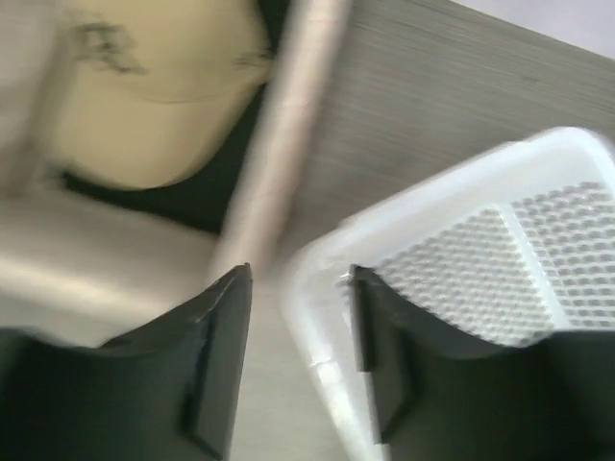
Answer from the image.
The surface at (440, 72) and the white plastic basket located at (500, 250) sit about 19.4 cm from each other.
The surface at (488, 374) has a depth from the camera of 4.6 cm.
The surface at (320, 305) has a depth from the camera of 26.8 cm.
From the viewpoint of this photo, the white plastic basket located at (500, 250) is 37.2 cm away.
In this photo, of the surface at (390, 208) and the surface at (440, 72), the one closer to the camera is the surface at (390, 208).
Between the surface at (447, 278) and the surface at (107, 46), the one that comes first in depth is the surface at (107, 46).
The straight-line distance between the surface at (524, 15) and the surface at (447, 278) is 28.9 cm.
